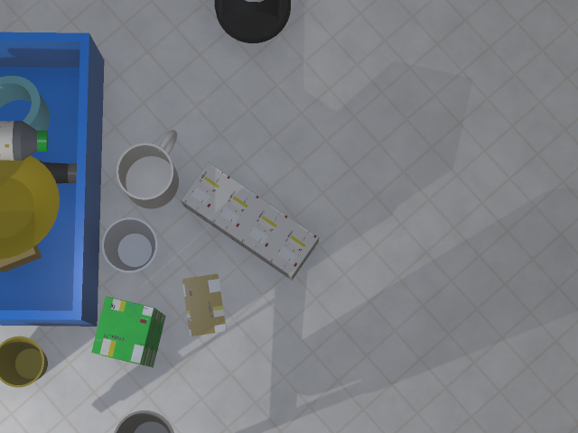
Estimate the distance that separates the cup located at (21, 362) and the box located at (249, 220). Tell me briefly.
About 40 cm apart.
Using depth, how far is point (192, 290) from point (231, 34)? Answer in a sentence.
They're about 38 cm apart.
How far off is point (291, 30) from whoever took this picture? Tell me briefly.
Depth: 235 cm.
From the camera's point of view, is the cup located at (21, 362) more than 100 cm away? (Y/N)
Y
From where this photo was taken, how far away is point (231, 34)? Answer in a sentence.
Point (231, 34) sits about 233 cm away.
Give me the depth of the box located at (249, 220). Tell me briefly.
About 224 cm from the camera.
point (192, 290) further than 540 cm from cam
(Y/N)
N
